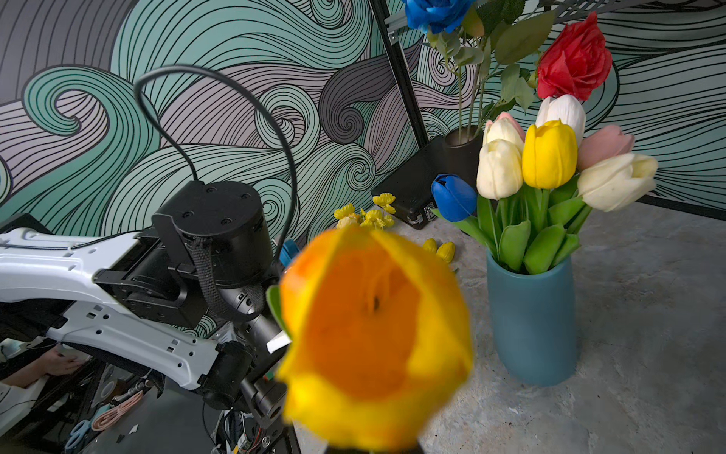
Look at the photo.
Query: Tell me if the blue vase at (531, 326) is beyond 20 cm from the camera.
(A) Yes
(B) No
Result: (A)
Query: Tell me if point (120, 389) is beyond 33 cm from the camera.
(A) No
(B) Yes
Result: (B)
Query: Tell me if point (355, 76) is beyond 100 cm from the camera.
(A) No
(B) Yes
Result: (A)
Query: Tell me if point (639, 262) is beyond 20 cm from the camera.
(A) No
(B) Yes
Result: (B)
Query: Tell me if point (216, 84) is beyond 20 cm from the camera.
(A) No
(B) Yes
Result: (B)
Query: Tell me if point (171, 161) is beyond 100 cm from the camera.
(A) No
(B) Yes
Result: (A)
